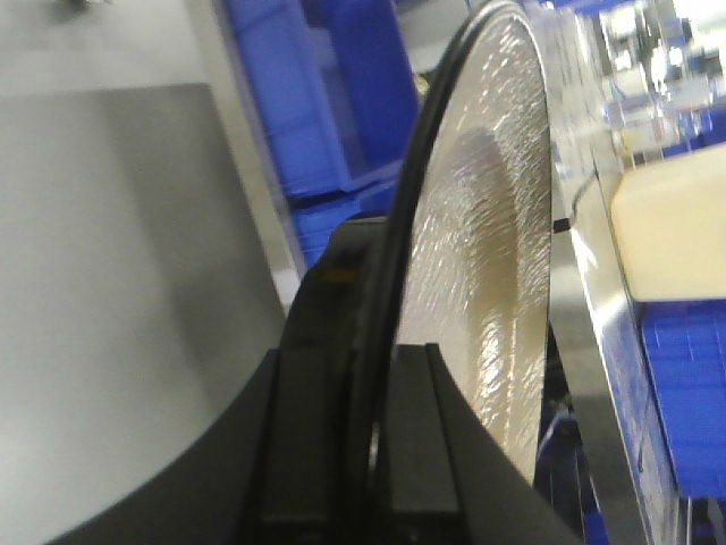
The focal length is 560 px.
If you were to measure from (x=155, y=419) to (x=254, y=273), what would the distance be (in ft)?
1.44

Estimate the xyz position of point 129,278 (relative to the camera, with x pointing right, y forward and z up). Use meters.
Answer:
(-0.486, 1.227, -0.068)

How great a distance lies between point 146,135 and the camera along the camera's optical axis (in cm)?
134.3

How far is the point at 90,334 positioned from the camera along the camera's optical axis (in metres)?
1.13

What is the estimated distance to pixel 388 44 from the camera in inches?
42.18

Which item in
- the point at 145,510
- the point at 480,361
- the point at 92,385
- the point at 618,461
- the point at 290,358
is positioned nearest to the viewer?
the point at 145,510

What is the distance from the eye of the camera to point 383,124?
115.3 cm

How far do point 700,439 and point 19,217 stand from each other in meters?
1.29

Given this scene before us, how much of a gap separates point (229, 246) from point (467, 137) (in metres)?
1.30

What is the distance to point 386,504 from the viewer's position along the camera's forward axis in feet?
0.24

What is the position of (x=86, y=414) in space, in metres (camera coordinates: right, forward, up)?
(-0.512, 1.085, -0.322)

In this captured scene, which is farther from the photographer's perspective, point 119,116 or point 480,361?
point 119,116

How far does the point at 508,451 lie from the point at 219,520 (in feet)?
0.61

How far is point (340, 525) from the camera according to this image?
0.248 ft

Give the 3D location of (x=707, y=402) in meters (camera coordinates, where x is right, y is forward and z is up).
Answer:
(0.608, 0.970, -0.266)

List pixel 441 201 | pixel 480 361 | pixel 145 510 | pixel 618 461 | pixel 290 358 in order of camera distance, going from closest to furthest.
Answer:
pixel 145 510 < pixel 290 358 < pixel 441 201 < pixel 480 361 < pixel 618 461

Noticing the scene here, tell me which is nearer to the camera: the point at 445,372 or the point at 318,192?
the point at 445,372

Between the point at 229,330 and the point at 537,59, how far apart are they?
128.1cm

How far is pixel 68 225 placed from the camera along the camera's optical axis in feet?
3.74

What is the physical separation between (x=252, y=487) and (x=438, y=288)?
130 millimetres

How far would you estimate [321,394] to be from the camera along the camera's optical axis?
9.7 centimetres

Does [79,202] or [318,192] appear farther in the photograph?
[79,202]

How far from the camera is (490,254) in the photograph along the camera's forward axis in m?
0.23
